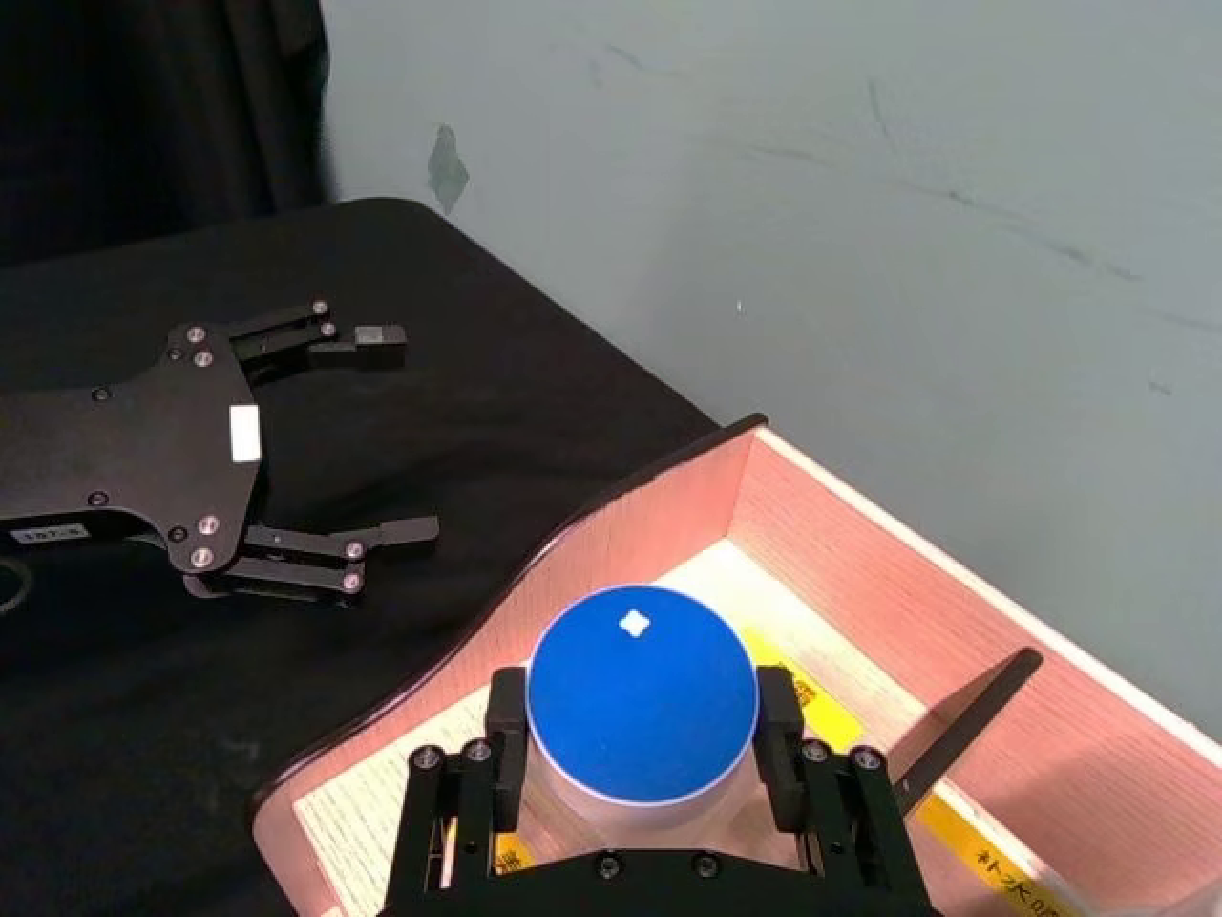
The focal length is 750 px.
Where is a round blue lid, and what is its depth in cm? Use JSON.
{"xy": [642, 692], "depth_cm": 14.7}
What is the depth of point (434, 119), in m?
0.633
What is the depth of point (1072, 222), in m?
0.287
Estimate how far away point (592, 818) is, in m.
0.142
